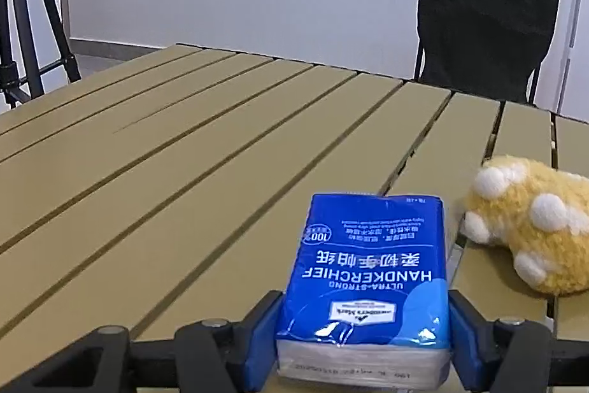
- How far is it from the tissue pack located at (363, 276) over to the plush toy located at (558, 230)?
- Straight line: 0.117m.
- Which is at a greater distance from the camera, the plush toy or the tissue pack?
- The plush toy, I'd say.
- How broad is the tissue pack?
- Something like 0.049m.
